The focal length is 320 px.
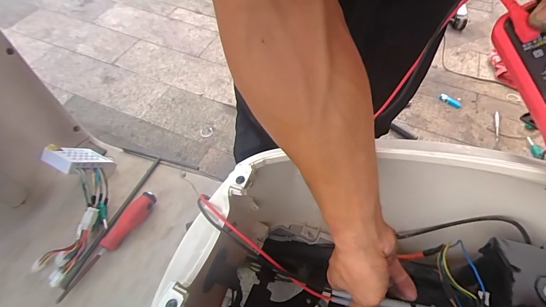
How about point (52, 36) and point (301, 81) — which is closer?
point (301, 81)

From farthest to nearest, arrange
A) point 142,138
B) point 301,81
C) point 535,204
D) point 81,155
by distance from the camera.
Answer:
1. point 142,138
2. point 81,155
3. point 535,204
4. point 301,81

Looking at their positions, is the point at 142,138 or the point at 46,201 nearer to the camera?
the point at 46,201

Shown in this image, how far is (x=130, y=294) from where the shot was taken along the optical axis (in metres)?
0.49

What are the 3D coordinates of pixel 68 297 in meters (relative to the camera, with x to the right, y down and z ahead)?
(-0.314, 0.221, 0.489)

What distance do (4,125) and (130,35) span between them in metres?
1.03

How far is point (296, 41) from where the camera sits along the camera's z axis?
0.21m

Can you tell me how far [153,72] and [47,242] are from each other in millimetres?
861

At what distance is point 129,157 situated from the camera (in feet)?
2.17

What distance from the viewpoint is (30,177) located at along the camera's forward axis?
1.910 ft

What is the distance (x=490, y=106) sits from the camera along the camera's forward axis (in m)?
1.22

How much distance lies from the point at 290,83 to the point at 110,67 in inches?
51.12

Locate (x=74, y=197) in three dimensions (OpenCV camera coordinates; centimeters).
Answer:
(-37.5, 8.3, 60.1)

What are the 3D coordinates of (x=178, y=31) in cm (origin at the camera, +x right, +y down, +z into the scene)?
(-42.6, -55.3, 143.7)

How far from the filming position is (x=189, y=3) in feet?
5.16

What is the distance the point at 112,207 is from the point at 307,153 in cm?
47.3

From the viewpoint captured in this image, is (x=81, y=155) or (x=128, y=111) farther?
(x=128, y=111)

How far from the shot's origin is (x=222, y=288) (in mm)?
423

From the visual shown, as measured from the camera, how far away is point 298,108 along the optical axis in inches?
9.01

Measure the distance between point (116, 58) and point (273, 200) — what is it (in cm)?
111.0

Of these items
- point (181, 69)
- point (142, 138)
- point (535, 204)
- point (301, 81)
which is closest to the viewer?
point (301, 81)

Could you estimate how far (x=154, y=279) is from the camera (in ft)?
1.67

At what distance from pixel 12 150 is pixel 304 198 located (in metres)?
0.52
